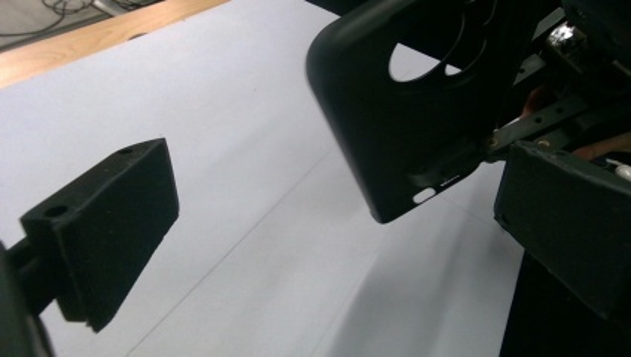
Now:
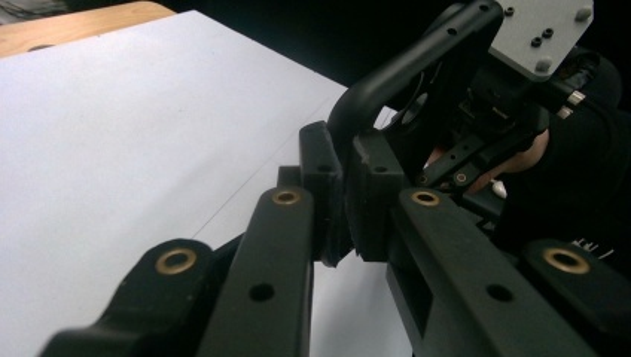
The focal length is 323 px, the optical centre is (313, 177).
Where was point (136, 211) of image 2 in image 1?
[212, 190]
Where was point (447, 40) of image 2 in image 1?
moved
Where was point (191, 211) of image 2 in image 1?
[262, 191]
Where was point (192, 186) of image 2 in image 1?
[264, 166]
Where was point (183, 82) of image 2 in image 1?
[259, 60]
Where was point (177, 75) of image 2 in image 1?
[253, 53]
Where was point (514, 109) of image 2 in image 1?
moved
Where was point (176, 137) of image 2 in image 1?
[250, 116]
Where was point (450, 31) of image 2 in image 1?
moved
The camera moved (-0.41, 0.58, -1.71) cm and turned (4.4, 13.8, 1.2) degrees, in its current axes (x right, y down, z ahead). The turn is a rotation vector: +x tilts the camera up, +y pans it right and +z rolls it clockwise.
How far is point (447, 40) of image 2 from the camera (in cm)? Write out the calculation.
Same point in image 1: it moved, so can't triangulate
Depth by eye ≈ 12.1 cm
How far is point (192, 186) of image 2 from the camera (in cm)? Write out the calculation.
Same point in image 1: (264, 166)
Lens distortion: small
With the camera's turn undone = (264, 166) rotated by (-4.4, -13.8, -1.2) degrees = (180, 193)
Parallax in x = 180 - 192 = -12 px
Pixels from centre = 180 - 313 = -133 px
Depth = (focal length × move right - pixels from centre × move ahead) / parallax = (323 × (-0.41) - (-133) × (-1.71)) / (-12) = (-132.43 - 227.43) / (-12) = -359.86 / (-12) = 30.0 cm
